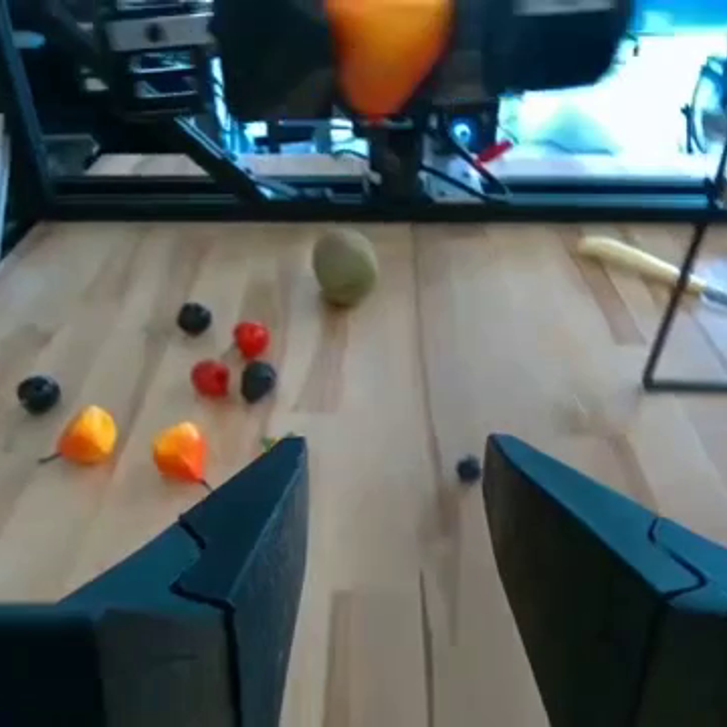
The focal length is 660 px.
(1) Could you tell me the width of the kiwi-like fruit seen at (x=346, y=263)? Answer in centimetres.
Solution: 4.9 cm.
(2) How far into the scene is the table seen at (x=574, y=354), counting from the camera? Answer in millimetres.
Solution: 469 mm.
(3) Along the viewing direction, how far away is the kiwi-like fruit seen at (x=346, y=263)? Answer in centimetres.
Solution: 50.7 cm.
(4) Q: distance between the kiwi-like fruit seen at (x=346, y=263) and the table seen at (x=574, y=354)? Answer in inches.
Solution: 7.1 in.
